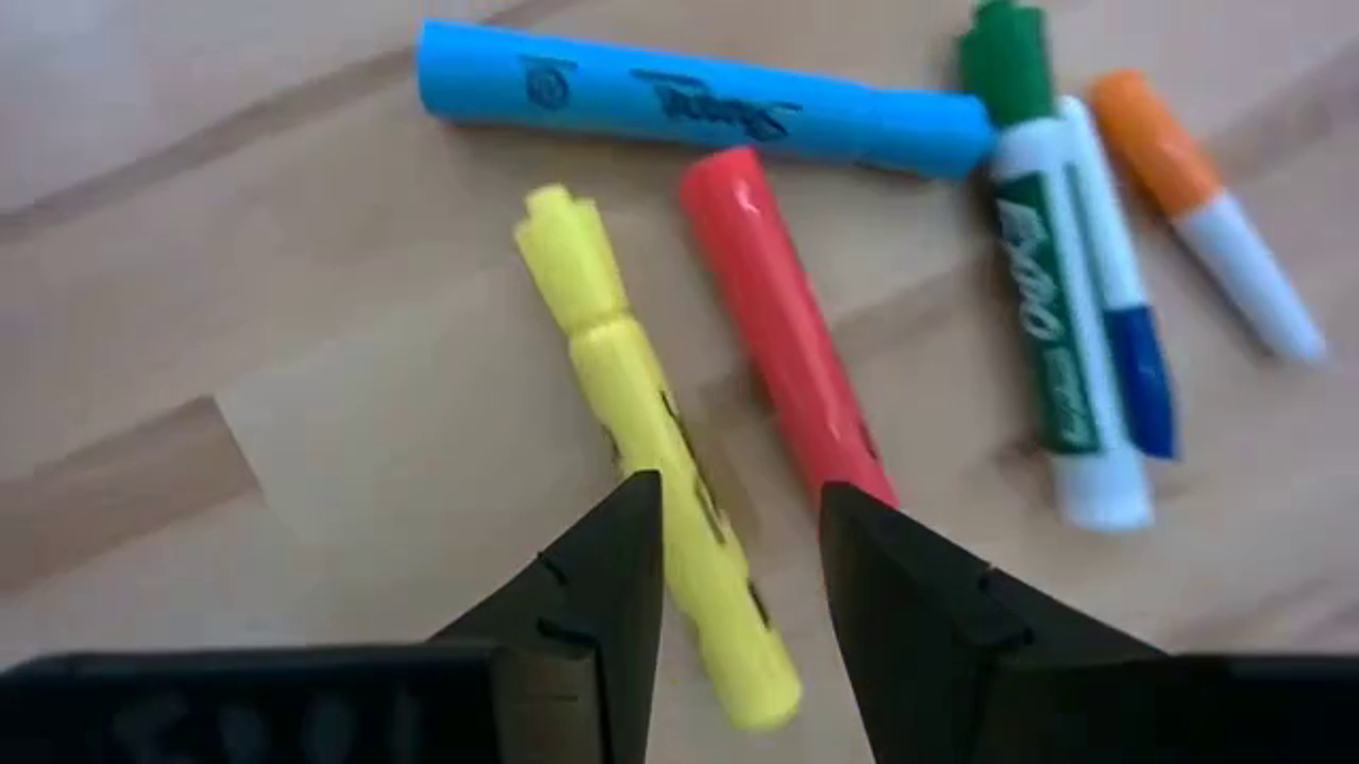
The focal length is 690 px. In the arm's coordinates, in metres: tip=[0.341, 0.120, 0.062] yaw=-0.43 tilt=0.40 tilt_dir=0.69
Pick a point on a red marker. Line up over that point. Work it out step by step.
Red marker: at (725, 189)
Spot straight below the gripper: (704, 481)
Gap right in the image: about 0.004 m
Gap up in the image: about 0.060 m
Image right, in the arm's axes = (cos(yaw), sin(yaw)) = (cos(-0.43), sin(-0.43)) = (0.909, -0.417)
Image up, in the arm's axes = (-sin(yaw), cos(yaw)) = (0.417, 0.909)
Move = gap right * image right + gap up * image up = 0.004 * (0.909, -0.417) + 0.060 * (0.417, 0.909) = (0.029, 0.053) m
New position = tip + move = (0.341, 0.120) + (0.029, 0.053) = (0.370, 0.173) m
Distance to move = sqrt(0.029^2 + 0.053^2) = 0.060 m
Lined up before moving (within 0.02 m)? 0.060 >= 0.02, so no
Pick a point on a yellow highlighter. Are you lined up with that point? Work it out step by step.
Yellow highlighter: at (563, 240)
Spot straight below the gripper: (704, 481)
Gap right in the image: about -0.029 m
Gap up in the image: about 0.049 m
Image right, in the arm's axes = (cos(yaw), sin(yaw)) = (cos(-0.43), sin(-0.43)) = (0.909, -0.417)
Image up, in the arm's axes = (-sin(yaw), cos(yaw)) = (0.417, 0.909)
Move = gap right * image right + gap up * image up = -0.029 * (0.909, -0.417) + 0.049 * (0.417, 0.909) = (-0.006, 0.057) m
New position = tip + move = (0.341, 0.120) + (-0.006, 0.057) = (0.335, 0.177) m
Distance to move = sqrt((-0.006)^2 + 0.057^2) = 0.057 m
Lined up (within 0.02 m)? 0.057 >= 0.02, so no
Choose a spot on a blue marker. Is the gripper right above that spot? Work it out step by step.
Blue marker: at (497, 75)
Spot straight below the gripper: (704, 481)
Gap right in the image: about -0.041 m
Gap up in the image: about 0.080 m
Image right, in the arm's axes = (cos(yaw), sin(yaw)) = (cos(-0.43), sin(-0.43)) = (0.909, -0.417)
Image up, in the arm's axes = (-sin(yaw), cos(yaw)) = (0.417, 0.909)
Move = gap right * image right + gap up * image up = -0.041 * (0.909, -0.417) + 0.080 * (0.417, 0.909) = (-0.004, 0.090) m
New position = tip + move = (0.341, 0.120) + (-0.004, 0.090) = (0.337, 0.210) m
Distance to move = sqrt((-0.004)^2 + 0.090^2) = 0.090 m
Lined up (within 0.02 m)? 0.090 >= 0.02, so no
